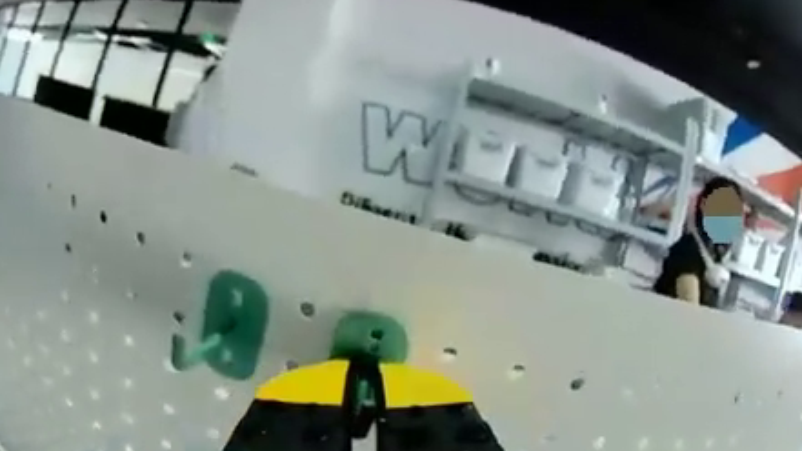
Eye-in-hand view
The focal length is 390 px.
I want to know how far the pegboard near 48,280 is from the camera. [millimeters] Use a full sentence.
The estimated depth of the pegboard near 48,280 from the camera is 153 mm.

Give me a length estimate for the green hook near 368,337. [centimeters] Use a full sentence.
The estimate for the length of the green hook near 368,337 is 2.4 cm.

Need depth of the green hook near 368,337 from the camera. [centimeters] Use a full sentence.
The green hook near 368,337 has a depth from the camera of 12.1 cm.

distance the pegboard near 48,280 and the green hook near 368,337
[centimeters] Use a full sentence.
The direct distance between the pegboard near 48,280 and the green hook near 368,337 works out to 17.6 cm.

